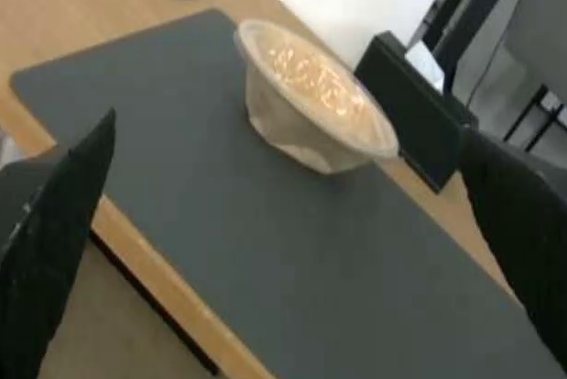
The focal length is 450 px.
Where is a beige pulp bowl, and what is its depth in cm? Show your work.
Location: (320, 134)
Opposite edges: (247, 66), (393, 156)
Span in the image = sqrt((393 - 247)^2 + (156 - 66)^2) = 172 px
True span: about 17.6 cm
Depth = focal length * true span / span in the image = 450 * 17.6 / 172 = 46.0 cm
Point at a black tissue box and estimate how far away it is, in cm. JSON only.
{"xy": [430, 118], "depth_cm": 69.7}
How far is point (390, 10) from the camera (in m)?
0.862
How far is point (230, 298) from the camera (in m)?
0.342
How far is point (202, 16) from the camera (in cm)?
63.4
